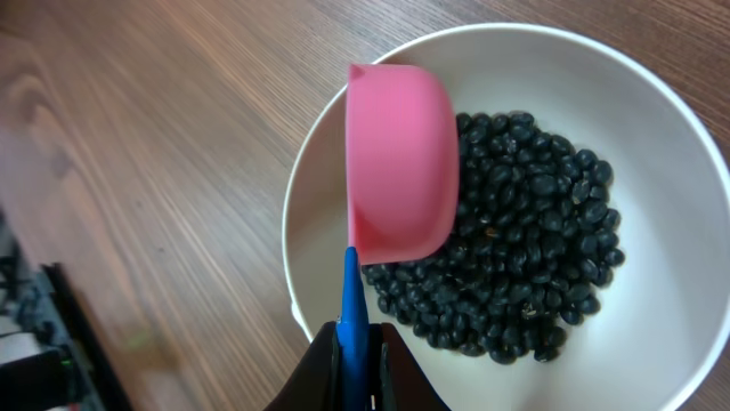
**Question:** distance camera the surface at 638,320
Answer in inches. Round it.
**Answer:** about 6in

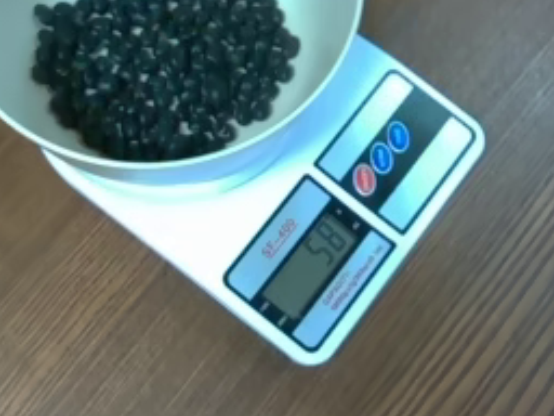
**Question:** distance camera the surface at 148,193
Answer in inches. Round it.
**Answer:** about 13in

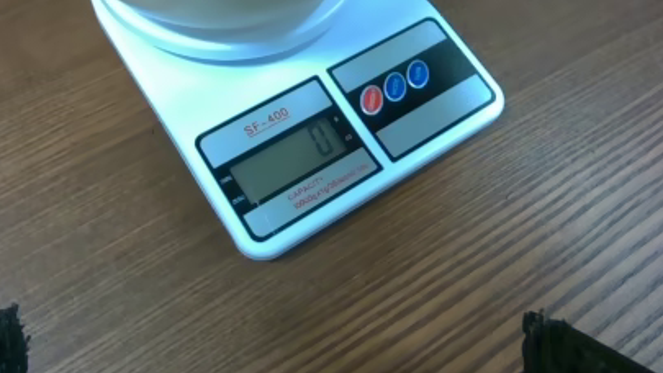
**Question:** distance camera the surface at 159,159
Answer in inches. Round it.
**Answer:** about 10in

